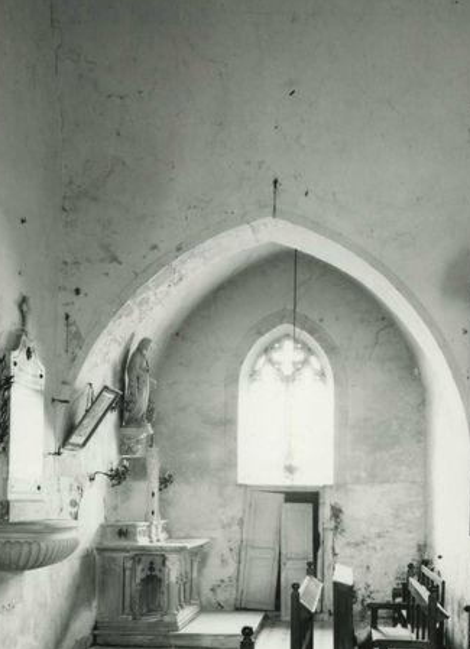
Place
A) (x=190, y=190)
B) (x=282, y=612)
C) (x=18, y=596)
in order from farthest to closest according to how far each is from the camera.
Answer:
(x=282, y=612), (x=190, y=190), (x=18, y=596)

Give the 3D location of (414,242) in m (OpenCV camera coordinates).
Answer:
(1.56, -0.71, 8.01)

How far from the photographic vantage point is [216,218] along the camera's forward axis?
825cm

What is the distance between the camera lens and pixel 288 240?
8.79 meters

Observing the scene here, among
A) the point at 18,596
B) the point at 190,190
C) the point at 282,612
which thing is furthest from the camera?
the point at 282,612

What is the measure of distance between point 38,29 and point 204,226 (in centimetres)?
216

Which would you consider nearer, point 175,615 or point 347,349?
point 175,615

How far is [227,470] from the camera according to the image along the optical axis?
1124 centimetres

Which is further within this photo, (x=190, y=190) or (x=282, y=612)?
(x=282, y=612)

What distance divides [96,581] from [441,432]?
3.89 m

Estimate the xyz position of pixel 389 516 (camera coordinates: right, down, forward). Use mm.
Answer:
(1846, 2292, 10791)

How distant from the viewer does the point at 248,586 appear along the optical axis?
10887 millimetres

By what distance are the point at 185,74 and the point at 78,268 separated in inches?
77.6

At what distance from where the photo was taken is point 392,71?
813 cm

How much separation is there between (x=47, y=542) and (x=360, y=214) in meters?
3.85

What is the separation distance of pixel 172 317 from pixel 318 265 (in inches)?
76.4

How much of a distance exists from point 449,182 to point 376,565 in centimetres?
489

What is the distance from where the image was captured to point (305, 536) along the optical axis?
10973 mm

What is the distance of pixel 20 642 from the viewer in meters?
7.10

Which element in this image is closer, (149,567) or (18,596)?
(18,596)

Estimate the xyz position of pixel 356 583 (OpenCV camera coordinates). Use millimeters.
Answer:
(1443, 3074, 10707)

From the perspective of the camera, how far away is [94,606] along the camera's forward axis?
911 cm

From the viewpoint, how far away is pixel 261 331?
11407 millimetres
